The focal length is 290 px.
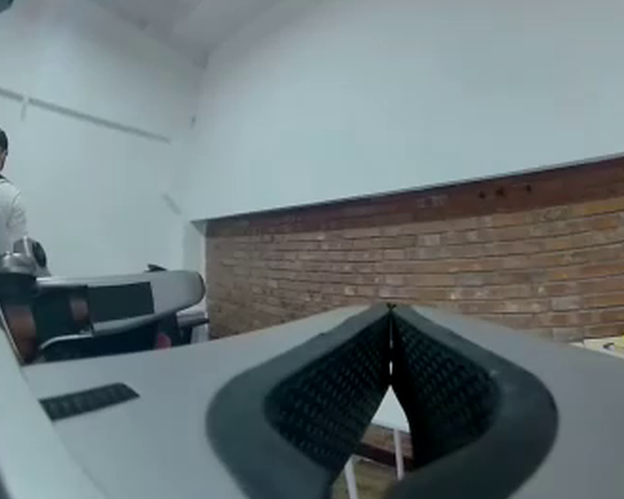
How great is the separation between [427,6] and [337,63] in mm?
580

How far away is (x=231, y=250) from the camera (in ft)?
7.65

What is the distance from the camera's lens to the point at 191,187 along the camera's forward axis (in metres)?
2.52

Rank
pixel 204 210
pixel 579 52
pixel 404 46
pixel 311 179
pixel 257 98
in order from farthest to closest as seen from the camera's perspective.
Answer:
pixel 204 210 → pixel 257 98 → pixel 311 179 → pixel 404 46 → pixel 579 52

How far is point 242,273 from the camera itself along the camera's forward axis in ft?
7.29

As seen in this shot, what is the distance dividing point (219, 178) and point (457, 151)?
69.27 inches

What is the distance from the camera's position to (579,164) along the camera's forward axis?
2.389ft

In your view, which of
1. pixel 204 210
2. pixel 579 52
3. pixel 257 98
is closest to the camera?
pixel 579 52

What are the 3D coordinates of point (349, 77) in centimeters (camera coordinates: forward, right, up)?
(130.5, 15.7, 88.3)

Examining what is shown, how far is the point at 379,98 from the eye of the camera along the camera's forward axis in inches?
46.53

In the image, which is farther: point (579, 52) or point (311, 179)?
point (311, 179)

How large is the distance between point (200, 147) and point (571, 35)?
2698 mm

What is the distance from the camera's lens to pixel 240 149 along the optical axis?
198.2 cm

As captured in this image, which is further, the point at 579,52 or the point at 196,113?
the point at 196,113

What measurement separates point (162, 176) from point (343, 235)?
1.82 m

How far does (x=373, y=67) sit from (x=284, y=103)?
672mm

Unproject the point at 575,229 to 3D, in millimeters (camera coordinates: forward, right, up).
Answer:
(773, 941, 13)

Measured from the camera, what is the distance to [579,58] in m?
0.56

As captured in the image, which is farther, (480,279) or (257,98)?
(257,98)

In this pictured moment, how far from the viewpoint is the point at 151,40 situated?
7.309ft

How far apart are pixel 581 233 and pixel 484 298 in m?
0.46

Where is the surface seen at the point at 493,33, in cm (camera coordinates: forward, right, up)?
(77.3, 70.5, 85.6)

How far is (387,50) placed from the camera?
1.14 metres
